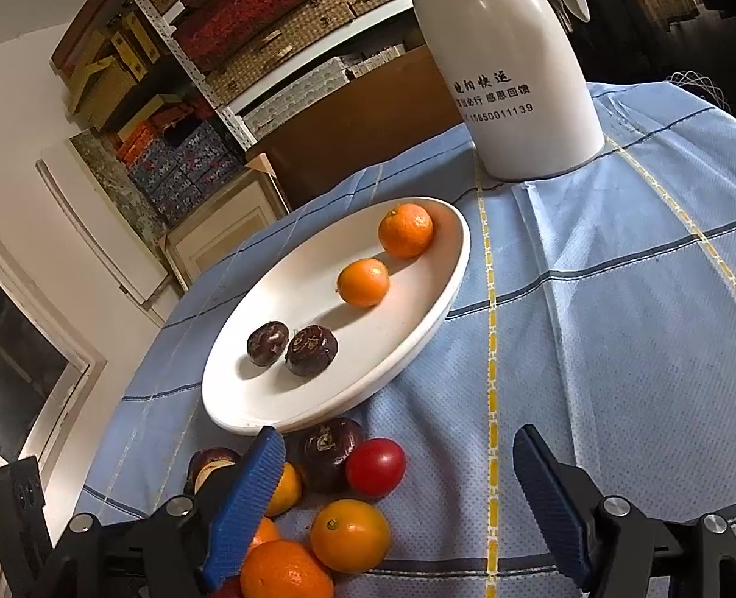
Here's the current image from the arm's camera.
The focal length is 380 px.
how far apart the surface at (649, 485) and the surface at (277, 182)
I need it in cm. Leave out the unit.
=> 129.0
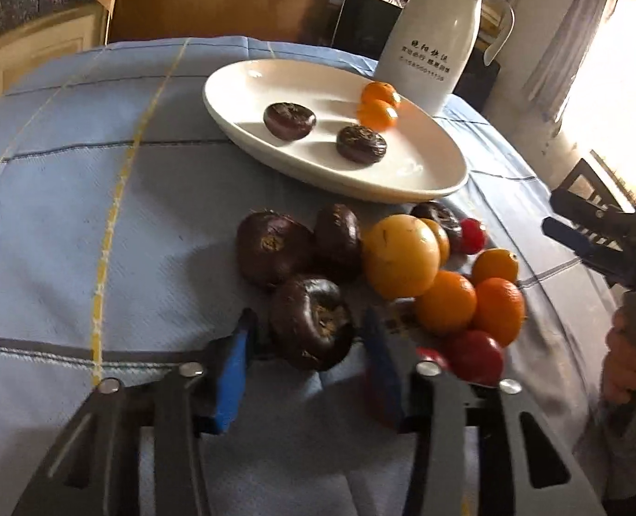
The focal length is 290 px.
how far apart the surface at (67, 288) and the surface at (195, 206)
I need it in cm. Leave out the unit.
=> 9.3
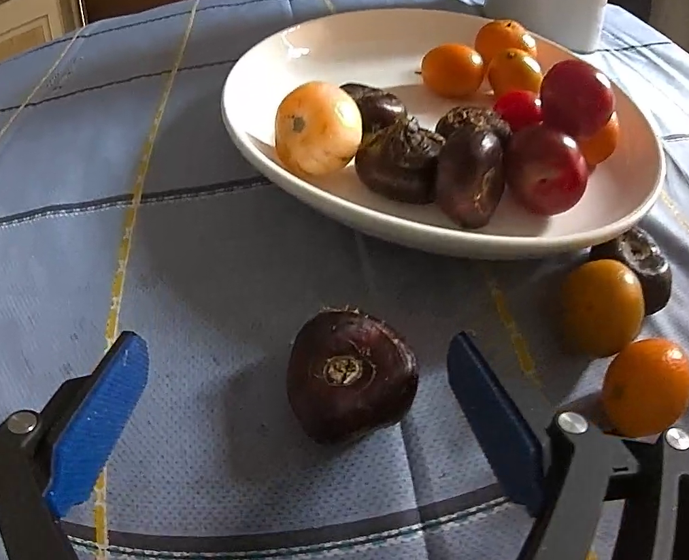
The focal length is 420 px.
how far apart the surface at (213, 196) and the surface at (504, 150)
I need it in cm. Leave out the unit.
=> 14.1
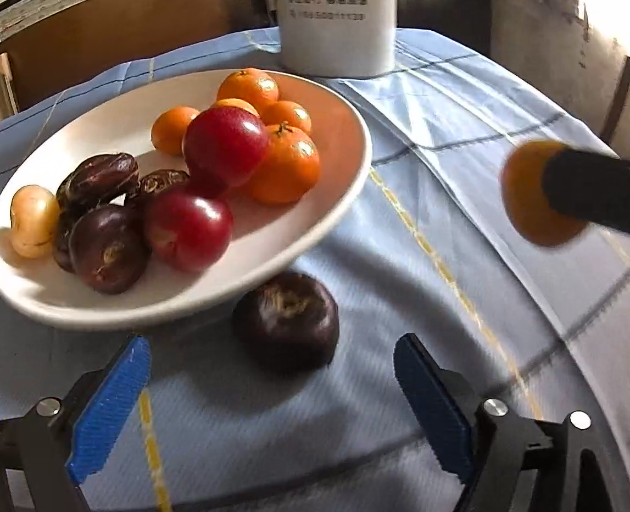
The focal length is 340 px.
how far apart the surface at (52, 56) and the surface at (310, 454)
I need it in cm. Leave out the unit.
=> 118.7
